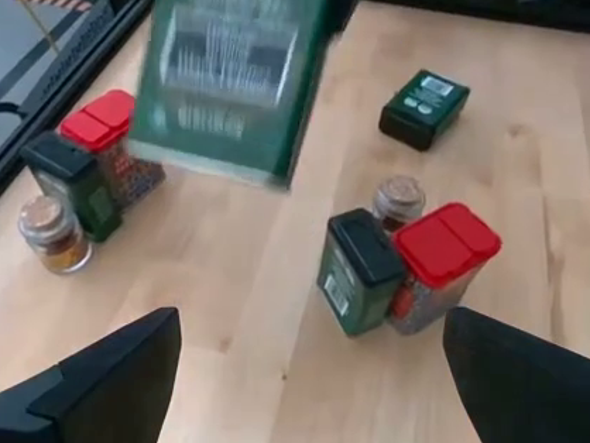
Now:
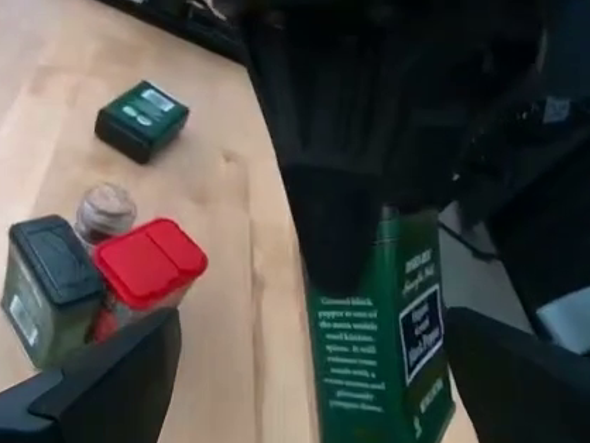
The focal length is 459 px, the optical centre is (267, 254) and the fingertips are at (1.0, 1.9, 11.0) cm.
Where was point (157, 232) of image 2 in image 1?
[449, 216]
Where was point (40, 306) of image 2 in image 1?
[352, 285]
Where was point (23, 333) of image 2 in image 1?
[335, 306]
